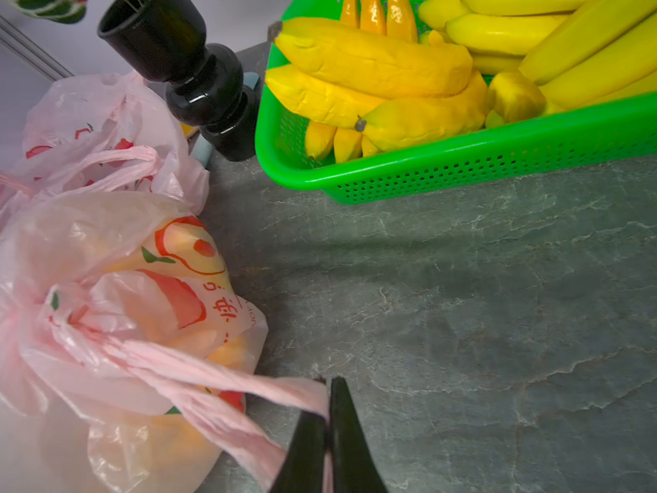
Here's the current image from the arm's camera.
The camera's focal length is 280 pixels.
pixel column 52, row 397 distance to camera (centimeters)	15.3
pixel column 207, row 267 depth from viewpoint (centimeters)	21.9
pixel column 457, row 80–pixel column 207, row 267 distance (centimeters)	24.2
